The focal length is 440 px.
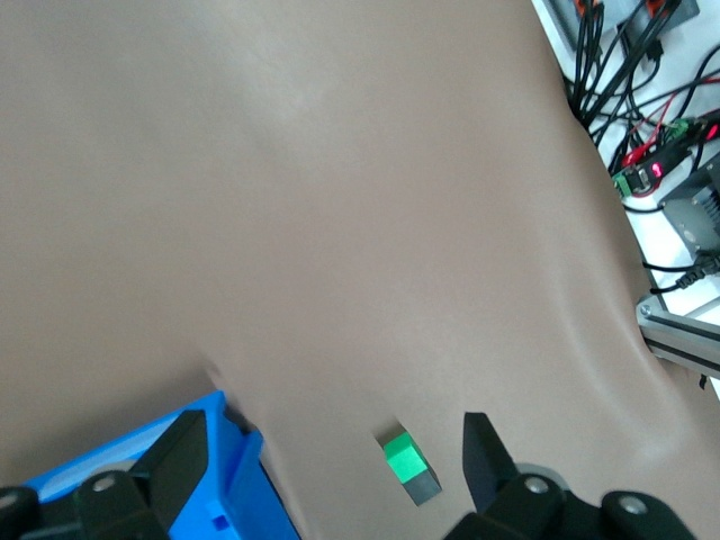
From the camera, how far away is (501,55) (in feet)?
1.57

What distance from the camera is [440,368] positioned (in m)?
0.52

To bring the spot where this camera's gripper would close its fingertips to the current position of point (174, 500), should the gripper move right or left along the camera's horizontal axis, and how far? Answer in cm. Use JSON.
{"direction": "left", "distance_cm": 4.4}

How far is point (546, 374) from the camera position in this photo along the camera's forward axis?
521 mm

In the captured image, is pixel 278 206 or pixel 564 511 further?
pixel 278 206

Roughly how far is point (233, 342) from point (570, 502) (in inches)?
17.75

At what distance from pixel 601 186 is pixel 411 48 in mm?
266

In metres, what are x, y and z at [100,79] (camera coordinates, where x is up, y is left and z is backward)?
(0.213, 0.286, -0.470)

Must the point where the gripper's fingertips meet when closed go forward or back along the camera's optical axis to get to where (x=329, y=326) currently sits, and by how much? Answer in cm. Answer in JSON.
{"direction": "forward", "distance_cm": 34.3}

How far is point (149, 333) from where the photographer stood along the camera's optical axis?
50.2cm

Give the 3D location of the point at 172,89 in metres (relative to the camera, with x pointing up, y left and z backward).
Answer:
(0.203, 0.209, -0.474)

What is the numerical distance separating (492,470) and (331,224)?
40.1 cm

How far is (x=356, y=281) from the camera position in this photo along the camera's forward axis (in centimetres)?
50.3

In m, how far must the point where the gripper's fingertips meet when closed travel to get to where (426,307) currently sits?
0.35

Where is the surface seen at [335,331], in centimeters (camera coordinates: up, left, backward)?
(-6.6, 3.2, -50.8)

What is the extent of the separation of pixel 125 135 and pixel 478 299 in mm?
438

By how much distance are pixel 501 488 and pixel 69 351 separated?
54.4cm

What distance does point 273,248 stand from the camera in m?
0.50

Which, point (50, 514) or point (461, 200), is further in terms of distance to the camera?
point (461, 200)

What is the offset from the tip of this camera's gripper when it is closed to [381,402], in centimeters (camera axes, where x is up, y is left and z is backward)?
(-9.0, -3.2, -35.5)

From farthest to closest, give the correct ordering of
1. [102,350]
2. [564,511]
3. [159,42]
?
[102,350]
[159,42]
[564,511]

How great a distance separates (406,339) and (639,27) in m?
0.44

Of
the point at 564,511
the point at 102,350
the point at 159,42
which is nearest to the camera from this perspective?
the point at 564,511

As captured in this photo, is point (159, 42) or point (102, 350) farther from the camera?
point (102, 350)

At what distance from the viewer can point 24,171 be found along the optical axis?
18.82 inches

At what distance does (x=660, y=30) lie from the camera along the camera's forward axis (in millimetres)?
479

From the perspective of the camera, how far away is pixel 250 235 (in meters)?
0.49
